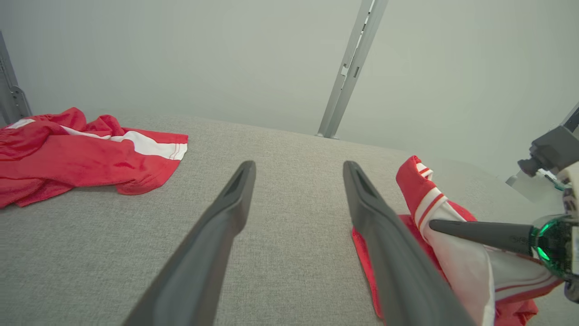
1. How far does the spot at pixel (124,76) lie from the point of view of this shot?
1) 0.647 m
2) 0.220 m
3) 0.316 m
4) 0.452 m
1
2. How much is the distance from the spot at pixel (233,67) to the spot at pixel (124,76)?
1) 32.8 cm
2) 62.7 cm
1
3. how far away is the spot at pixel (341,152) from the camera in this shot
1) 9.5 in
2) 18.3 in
2
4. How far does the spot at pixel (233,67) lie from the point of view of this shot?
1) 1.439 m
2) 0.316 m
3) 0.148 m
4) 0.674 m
4
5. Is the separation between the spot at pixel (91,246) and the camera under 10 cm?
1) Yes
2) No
2
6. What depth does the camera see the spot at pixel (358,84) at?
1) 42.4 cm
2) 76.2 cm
2
